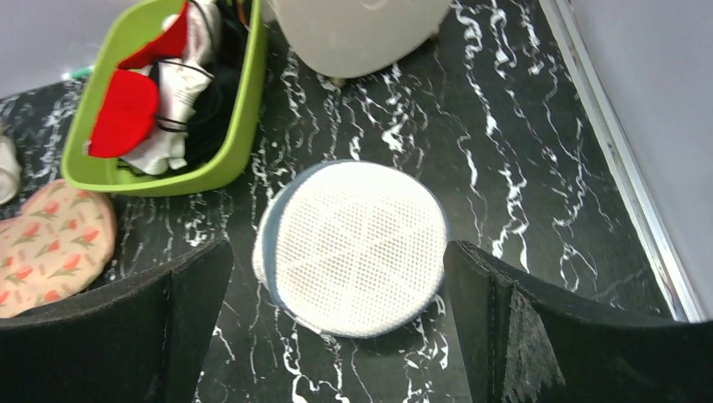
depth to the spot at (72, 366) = 2.5in
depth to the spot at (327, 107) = 20.9in
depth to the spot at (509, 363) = 3.6in
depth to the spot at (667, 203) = 15.1in
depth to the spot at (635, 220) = 15.0in
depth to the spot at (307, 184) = 13.1in
